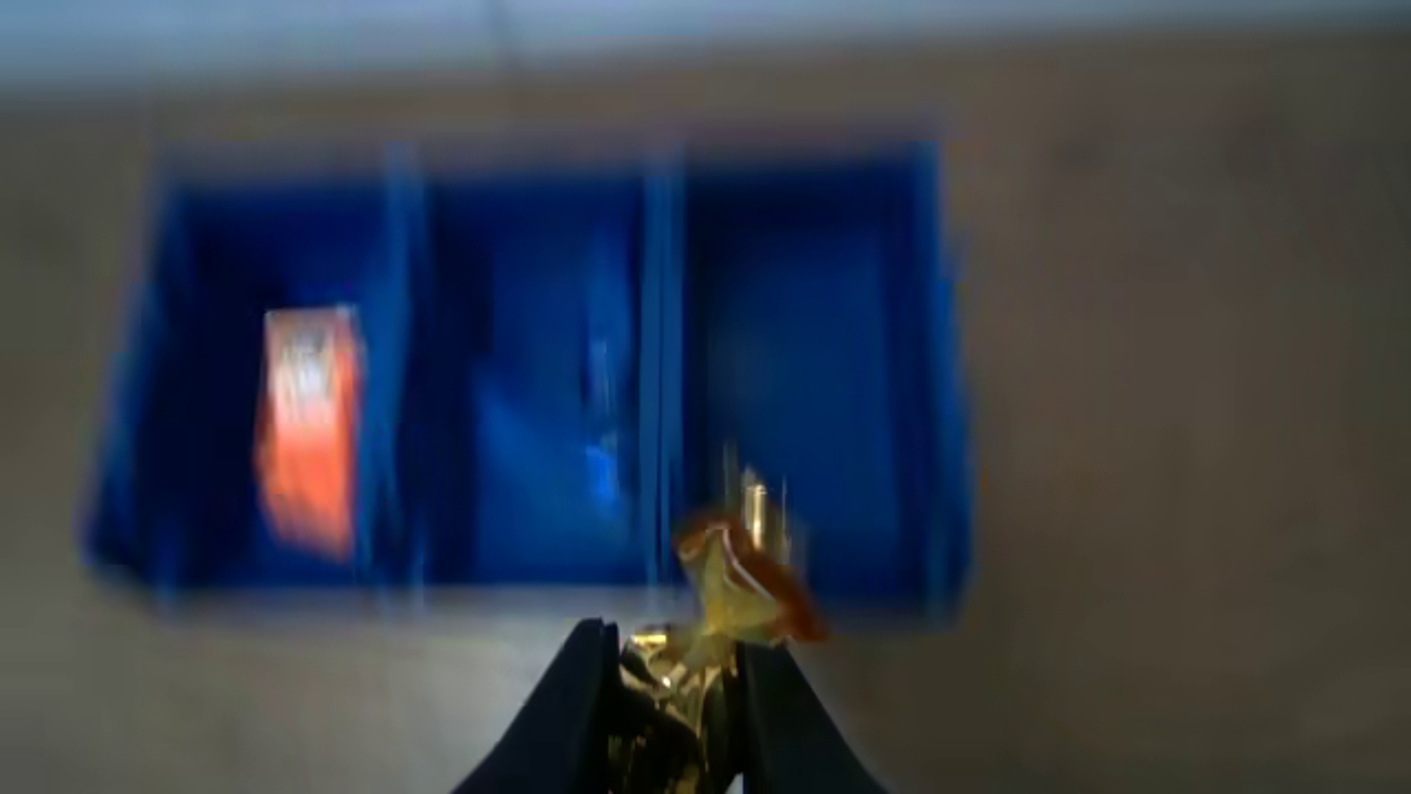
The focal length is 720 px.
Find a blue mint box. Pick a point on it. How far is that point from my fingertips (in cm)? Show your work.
Where the fingertips would meet: pixel (703, 626), depth ≈ 9.9 cm
Blue mint box: pixel (525, 459), depth ≈ 31.2 cm
Forward = object depth - fingertip depth = 31.2 - 9.9 = 21.3 cm
Right of the fingertips ≈ -7.6 cm
Down from the fingertips ≈ -0.6 cm
Straight-line distance = √(forward² + right² + down²) = √(21.3² + (-7.6)² + (-0.6)²) = 22.6 cm
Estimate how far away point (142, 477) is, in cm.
25.9
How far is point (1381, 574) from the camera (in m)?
0.283
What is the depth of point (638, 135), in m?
0.360
